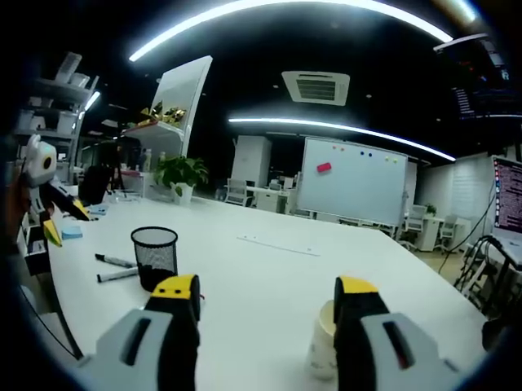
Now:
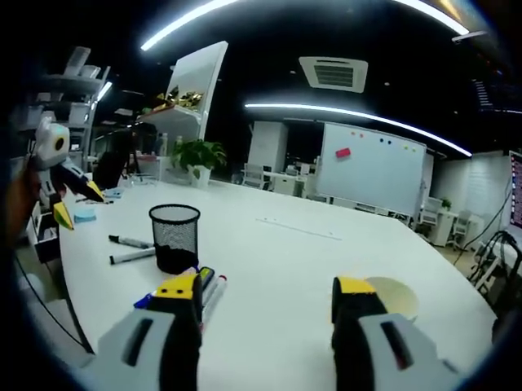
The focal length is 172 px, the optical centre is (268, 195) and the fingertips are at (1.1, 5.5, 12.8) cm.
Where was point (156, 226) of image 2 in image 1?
[137, 248]
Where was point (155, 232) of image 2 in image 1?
[137, 253]
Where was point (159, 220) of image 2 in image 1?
[140, 243]
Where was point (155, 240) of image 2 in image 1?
[138, 260]
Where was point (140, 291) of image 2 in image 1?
[127, 307]
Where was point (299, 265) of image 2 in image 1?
[278, 284]
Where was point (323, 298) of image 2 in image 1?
[302, 315]
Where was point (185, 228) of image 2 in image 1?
[164, 250]
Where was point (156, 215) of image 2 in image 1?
[137, 238]
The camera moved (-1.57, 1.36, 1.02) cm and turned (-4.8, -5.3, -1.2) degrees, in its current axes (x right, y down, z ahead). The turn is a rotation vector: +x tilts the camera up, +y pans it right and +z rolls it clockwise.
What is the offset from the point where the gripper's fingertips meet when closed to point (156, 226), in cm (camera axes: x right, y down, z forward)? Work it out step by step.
Same point in image 1: (137, 248)
Lens distortion: too large to triangulate
Estimated depth ≈ 21.1 cm
Right of the camera ≈ -16.5 cm
Down from the camera ≈ 4.5 cm
From the fingertips = (right, down, depth) − fingertips = (-16.5, 4.5, 21.1) − (1.1, 5.5, 12.8) = (-17.6, -1.0, 8.3) cm
Is that point where the fingertips would close? no
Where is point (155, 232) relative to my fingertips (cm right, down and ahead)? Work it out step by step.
Same point in image 1: (137, 253)
Lens distortion: too large to triangulate
Estimated depth ≈ 21.6 cm
Right of the camera ≈ -17.1 cm
Down from the camera ≈ 5.6 cm
From the fingertips = (right, down, depth) − fingertips = (-17.1, 5.6, 21.6) − (1.1, 5.5, 12.8) = (-18.2, 0.1, 8.8) cm
Is that point where the fingertips would close? no
